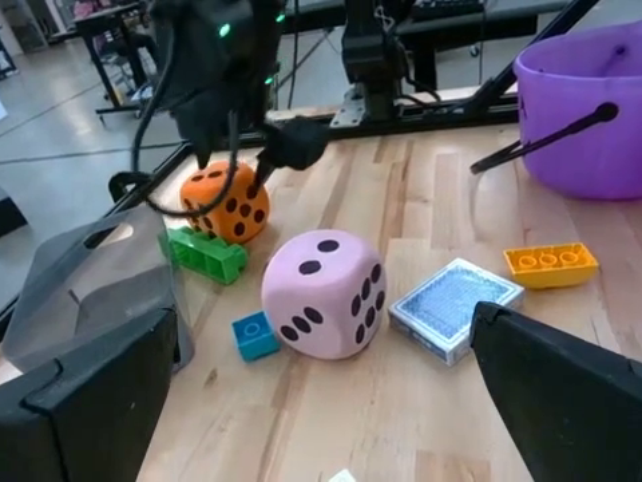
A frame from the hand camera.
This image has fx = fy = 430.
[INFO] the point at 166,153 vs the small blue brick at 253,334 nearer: small blue brick at 253,334
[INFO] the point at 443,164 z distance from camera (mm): 593
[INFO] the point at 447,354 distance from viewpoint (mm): 329
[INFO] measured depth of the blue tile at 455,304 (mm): 360
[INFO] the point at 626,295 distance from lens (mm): 361
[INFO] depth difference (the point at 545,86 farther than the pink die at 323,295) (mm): 110
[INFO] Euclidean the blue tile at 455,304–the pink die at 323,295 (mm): 122
